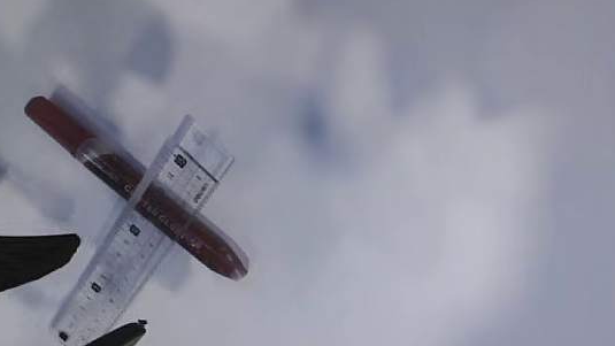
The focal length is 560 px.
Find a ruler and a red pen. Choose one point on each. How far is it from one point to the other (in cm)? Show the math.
Ruler: at (189, 168), depth ≈ 25.0 cm
Red pen: at (205, 240), depth ≈ 27.2 cm
Difference across the image ≈ 3.2 cm
Depth difference = 27.2 − 25.0 = 2.2 cm
Total distance = √(difference across the image² + depth difference²) = √(3.2² + 2.2²) = 3.9 cm
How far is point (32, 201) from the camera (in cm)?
30.5
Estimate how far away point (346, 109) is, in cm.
24.2
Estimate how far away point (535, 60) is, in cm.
21.7
